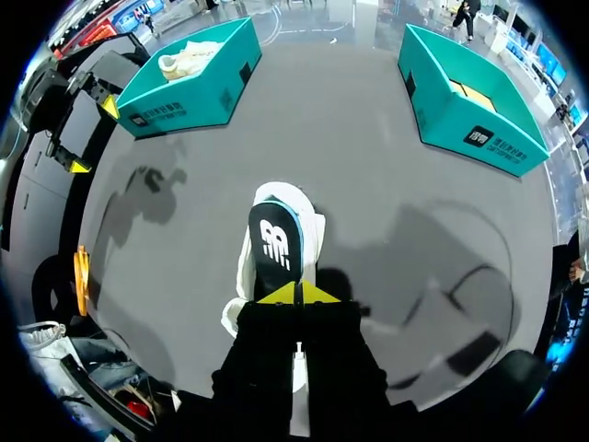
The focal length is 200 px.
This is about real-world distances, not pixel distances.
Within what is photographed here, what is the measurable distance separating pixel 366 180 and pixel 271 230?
0.616 feet

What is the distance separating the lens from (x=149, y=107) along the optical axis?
0.965ft

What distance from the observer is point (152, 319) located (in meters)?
0.28

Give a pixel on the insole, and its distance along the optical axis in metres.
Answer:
[274,241], 0.199 metres

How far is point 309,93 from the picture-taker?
0.36 metres

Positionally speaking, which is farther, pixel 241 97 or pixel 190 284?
pixel 241 97

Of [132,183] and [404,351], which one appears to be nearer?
[404,351]

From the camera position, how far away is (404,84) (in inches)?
13.76

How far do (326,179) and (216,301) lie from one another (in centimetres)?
27.0

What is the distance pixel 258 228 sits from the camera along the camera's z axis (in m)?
0.20

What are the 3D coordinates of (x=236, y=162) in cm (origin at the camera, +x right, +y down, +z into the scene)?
(-10.9, -9.2, 33.8)

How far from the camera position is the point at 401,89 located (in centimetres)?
34.5

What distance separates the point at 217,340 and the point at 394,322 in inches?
11.30

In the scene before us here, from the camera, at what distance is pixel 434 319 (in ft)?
0.74

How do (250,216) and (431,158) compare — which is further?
(431,158)

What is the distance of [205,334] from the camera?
0.26 metres

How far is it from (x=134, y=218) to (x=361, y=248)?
48.3 cm

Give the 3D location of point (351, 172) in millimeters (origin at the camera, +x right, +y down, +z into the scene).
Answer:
(89, -66, 306)
